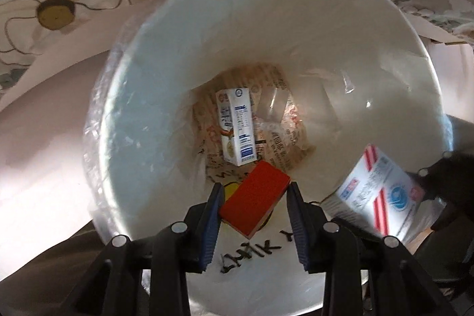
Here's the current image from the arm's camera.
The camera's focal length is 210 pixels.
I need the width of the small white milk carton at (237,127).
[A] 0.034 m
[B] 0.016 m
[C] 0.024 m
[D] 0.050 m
[D]
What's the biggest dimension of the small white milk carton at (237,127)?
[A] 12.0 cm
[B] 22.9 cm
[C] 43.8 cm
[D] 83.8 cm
[A]
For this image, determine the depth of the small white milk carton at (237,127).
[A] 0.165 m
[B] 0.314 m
[B]
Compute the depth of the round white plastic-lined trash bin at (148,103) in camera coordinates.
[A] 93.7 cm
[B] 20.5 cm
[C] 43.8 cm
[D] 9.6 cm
[D]
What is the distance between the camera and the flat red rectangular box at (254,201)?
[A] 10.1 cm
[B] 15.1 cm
[A]
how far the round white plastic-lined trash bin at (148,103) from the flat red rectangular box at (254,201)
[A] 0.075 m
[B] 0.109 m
[A]
